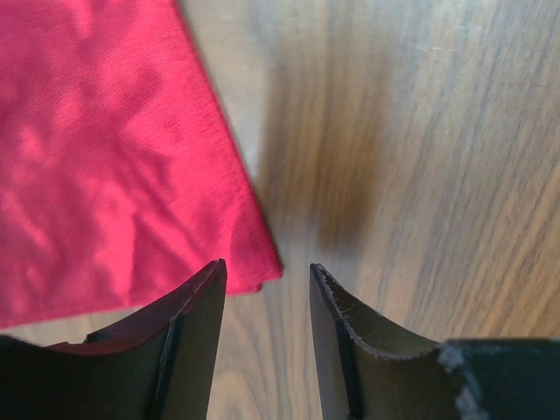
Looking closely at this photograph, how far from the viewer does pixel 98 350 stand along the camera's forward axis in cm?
5.5

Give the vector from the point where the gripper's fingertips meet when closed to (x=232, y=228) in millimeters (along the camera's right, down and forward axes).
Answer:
(-17, -17, 16)

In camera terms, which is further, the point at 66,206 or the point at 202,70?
the point at 66,206

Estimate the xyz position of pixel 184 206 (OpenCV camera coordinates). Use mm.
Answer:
(-49, -3, 164)

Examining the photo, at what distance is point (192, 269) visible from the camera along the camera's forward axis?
0.595 feet

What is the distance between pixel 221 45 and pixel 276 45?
0.021 meters

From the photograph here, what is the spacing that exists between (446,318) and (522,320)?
33mm

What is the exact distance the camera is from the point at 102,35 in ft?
0.437

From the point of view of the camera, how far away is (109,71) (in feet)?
0.458

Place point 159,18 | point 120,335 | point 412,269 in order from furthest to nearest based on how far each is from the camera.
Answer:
point 412,269 > point 159,18 > point 120,335

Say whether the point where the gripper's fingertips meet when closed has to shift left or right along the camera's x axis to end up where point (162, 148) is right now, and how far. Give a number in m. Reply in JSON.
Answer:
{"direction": "left", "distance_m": 0.047}

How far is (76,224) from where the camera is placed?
184mm

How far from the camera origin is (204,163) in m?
0.151

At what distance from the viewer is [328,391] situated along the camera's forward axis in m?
0.085

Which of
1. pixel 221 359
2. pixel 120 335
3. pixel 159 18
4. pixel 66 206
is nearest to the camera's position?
pixel 120 335

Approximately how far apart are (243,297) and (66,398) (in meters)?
0.143

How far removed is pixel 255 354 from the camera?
206 millimetres

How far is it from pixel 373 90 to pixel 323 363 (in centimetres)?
9.3

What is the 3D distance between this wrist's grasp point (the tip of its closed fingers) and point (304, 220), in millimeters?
27

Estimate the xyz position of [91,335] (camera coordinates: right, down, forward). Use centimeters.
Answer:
(-4.2, 2.6, 7.3)

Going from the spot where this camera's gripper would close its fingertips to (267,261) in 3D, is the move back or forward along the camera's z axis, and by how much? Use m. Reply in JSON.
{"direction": "forward", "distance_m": 0.020}

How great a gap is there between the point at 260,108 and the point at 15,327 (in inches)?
9.74

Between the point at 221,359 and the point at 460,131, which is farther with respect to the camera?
the point at 221,359

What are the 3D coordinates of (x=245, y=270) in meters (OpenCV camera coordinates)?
(-0.021, 0.030, 0.175)

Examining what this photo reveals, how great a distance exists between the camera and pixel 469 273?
5.93 inches

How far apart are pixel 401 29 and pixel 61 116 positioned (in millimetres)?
148
